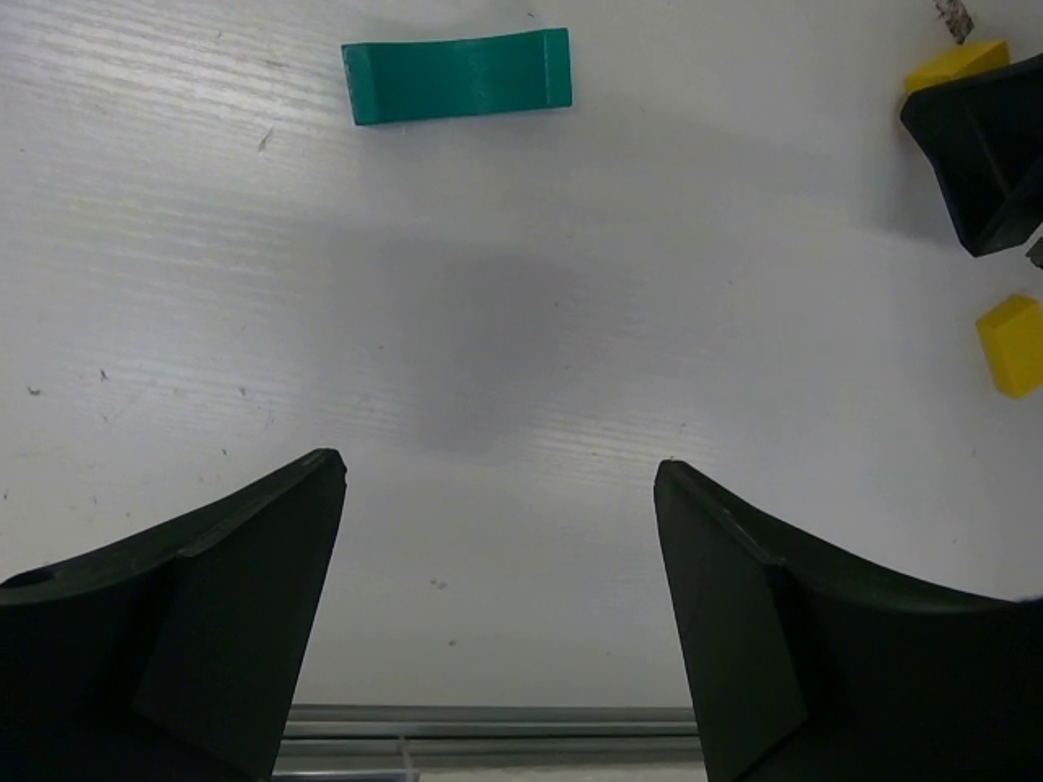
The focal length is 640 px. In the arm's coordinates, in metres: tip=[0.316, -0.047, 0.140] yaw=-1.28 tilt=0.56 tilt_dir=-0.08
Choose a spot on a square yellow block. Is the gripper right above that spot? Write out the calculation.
Square yellow block: at (1012, 329)
Where the gripper would land: (440, 327)
Offset right in the picture ≈ 0.285 m
Offset up in the picture ≈ -0.010 m
Picture right, in the arm's axes = (cos(yaw), sin(yaw)) = (cos(-1.28), sin(-1.28)) = (0.287, -0.958)
Picture up, in the arm's axes = (-sin(yaw), cos(yaw)) = (0.958, 0.287)
Move = offset right × picture right + offset up × picture up = 0.285 × (0.287, -0.958) + (-0.010) × (0.958, 0.287) = (0.072, -0.276) m
New position = tip + move = (0.316, -0.047) + (0.072, -0.276) = (0.388, -0.323) m
Length of the move = √(0.072² + (-0.276)²) = 0.285 m
Lined up (within 0.02 m)? 0.285 ≥ 0.02, so no
